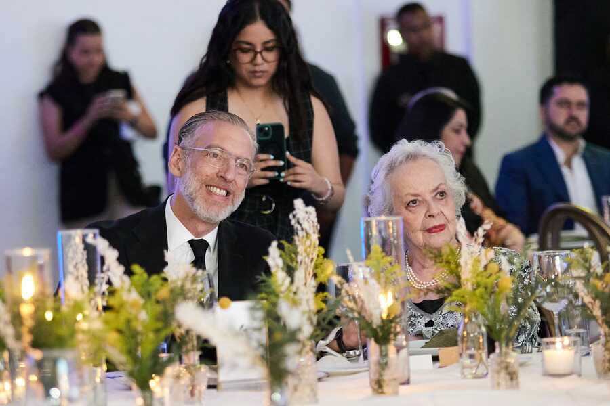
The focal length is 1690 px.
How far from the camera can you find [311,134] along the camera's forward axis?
613 centimetres

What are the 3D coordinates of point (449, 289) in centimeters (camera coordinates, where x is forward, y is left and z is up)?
(372, -32, -19)

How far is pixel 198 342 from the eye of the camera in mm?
3475

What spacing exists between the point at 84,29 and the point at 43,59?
1.02 ft

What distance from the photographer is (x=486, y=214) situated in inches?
291

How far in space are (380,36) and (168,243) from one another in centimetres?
616

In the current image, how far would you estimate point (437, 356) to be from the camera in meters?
4.14

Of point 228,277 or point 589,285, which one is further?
point 228,277

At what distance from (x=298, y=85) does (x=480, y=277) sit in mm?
2579

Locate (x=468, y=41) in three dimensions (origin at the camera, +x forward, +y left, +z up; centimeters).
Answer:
(1141, -111, 109)

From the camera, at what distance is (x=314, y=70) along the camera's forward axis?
7.75m

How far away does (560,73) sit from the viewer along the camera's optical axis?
37.7 ft

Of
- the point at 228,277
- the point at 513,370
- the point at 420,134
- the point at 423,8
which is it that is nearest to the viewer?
the point at 513,370

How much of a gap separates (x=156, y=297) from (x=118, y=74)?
590 centimetres

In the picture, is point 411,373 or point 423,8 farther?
point 423,8

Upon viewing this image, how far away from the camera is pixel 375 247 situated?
352 cm

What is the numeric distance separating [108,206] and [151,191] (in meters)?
0.33

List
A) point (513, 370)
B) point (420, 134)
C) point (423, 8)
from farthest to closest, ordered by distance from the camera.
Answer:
1. point (423, 8)
2. point (420, 134)
3. point (513, 370)

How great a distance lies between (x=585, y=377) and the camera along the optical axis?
12.2ft

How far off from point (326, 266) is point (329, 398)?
341mm

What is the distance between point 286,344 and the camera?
2840mm

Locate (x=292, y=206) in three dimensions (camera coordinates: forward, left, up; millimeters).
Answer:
(6071, 45, -13)

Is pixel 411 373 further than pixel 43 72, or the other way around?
pixel 43 72
